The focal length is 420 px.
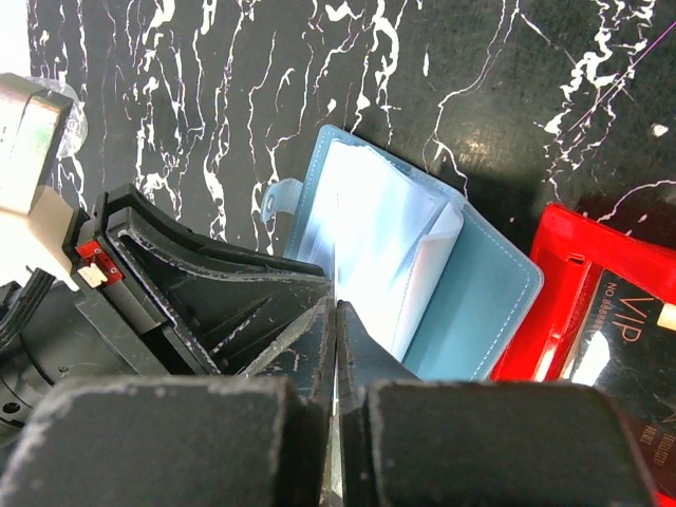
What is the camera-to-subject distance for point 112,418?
0.033 m

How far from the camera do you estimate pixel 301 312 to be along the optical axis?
23.0 centimetres

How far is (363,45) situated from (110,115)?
274 mm

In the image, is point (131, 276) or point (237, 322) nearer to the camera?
point (131, 276)

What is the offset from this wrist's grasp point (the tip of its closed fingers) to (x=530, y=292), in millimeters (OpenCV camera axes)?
(71, -7, 2)

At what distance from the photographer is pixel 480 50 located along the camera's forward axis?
18.5 cm

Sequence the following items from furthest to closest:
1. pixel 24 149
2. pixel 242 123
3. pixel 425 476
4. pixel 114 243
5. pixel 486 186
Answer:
1. pixel 242 123
2. pixel 486 186
3. pixel 114 243
4. pixel 24 149
5. pixel 425 476

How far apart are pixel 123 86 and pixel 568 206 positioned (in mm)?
359

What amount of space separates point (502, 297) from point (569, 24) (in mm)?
113

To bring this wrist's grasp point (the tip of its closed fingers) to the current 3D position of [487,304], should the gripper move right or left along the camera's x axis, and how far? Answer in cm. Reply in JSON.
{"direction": "right", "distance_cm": 6.2}

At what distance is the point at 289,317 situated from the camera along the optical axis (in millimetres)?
227

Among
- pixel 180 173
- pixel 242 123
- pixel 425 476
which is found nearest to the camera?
pixel 425 476

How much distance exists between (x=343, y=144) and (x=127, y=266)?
0.409 feet

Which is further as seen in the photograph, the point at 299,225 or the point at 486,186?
the point at 299,225

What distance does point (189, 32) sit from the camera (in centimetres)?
29.1

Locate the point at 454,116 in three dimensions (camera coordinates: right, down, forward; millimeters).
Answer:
(54, -68, 198)

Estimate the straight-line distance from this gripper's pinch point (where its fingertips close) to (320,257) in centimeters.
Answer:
10.4

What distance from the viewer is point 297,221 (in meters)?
0.258

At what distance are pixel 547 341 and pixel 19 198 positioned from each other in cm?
19.9

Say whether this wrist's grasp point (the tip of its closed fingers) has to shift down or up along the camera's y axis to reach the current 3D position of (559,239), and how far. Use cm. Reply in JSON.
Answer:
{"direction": "up", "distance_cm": 2.6}

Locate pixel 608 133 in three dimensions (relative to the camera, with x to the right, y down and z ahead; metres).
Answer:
(0.107, -0.050, 0.164)

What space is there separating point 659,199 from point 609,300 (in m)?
0.044

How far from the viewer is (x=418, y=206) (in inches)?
7.98

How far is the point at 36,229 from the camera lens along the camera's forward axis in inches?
5.98

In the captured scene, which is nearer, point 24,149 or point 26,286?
point 24,149

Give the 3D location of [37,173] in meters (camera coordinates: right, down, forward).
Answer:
(-0.109, -0.030, 0.146)

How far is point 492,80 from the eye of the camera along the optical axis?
0.185 metres
